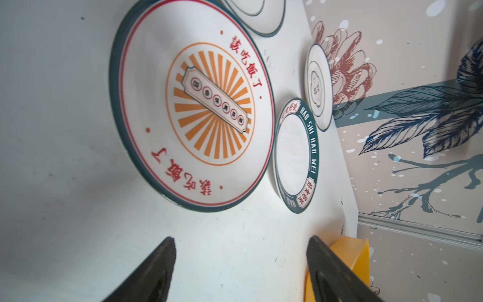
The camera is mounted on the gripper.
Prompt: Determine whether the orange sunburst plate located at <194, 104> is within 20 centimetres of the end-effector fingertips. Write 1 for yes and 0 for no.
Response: 1

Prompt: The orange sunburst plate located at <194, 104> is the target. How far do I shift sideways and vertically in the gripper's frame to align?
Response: 4.1 centimetres left and 5.2 centimetres up

